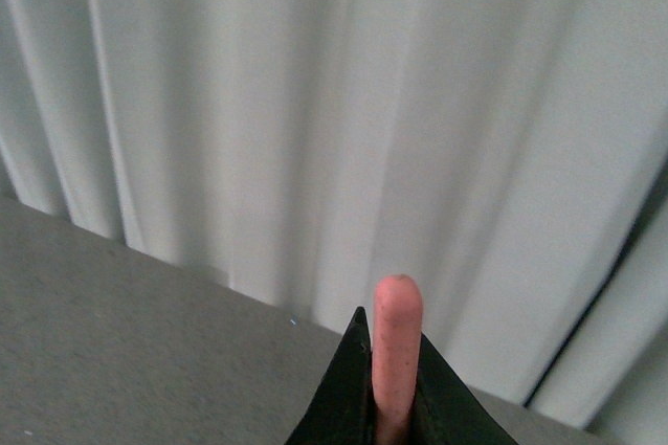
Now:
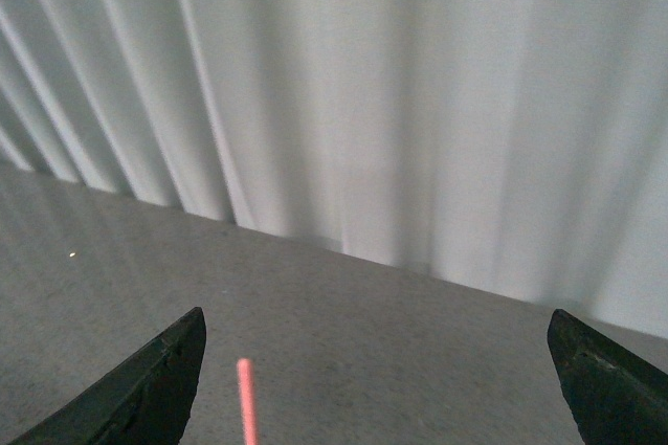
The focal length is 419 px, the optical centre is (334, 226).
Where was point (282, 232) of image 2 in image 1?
[171, 259]
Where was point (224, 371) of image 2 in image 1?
[78, 399]
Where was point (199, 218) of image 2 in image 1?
[87, 232]
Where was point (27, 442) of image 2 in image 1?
on the gripper
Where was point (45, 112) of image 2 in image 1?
out of view
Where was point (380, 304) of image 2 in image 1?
[254, 342]
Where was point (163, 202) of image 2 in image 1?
[50, 210]
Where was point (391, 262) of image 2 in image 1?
[273, 302]
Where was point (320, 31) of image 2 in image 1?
[226, 82]
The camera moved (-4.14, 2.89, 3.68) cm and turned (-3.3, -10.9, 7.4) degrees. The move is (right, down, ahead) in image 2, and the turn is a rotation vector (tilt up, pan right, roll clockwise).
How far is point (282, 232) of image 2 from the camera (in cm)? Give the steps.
In image 1: (171, 259)
Lens distortion: small
Without the rotation = (171, 259) rotated by (3.3, 10.9, -7.4) degrees = (261, 248)
Shift in x = 261 - 282 = -21 px
Pixels from centre = 261 - 334 = -73 px
Depth = (focal length * move right - pixels from centre * move ahead) / shift = (419 * (-4.14) - (-73) * 3.68) / (-21) = (-1734.66 - (-268.64)) / (-21) = -1466.02 / (-21) = 69.8 cm
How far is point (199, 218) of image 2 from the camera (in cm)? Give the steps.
In image 1: (87, 232)
Lens distortion: small
Without the rotation = (87, 232) rotated by (3.3, 10.9, -7.4) degrees = (186, 233)
Shift in y = 233 - 218 = 15 px
Pixels from centre = 233 - 226 = 7 px
Depth = (focal length * move down - pixels from centre * move ahead) / shift = (419 * 2.89 - 7 * 3.68) / 15 = (1210.91 - 25.76) / 15 = 1185.15 / 15 = 79.0 cm
